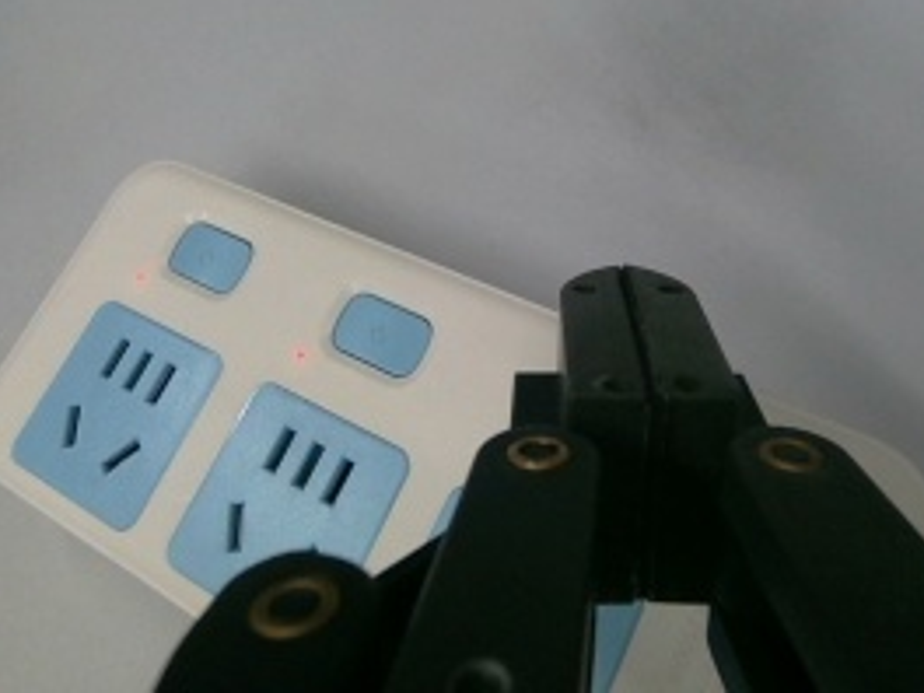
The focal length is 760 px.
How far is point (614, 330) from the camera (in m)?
0.090
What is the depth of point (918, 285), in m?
0.138
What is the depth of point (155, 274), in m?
0.148
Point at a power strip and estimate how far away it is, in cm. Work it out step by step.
Pixel: (246, 404)
Opposite edges: (139, 574), (362, 239)
Size in the image = sqrt((362 - 139)^2 + (574 - 239)^2) = 402 px
Physical size: about 6.8 cm
Depth = focal length * physical size / size in the image = 760 * 6.8 / 402 = 12.9 cm
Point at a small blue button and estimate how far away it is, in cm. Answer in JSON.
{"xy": [211, 257], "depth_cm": 14.6}
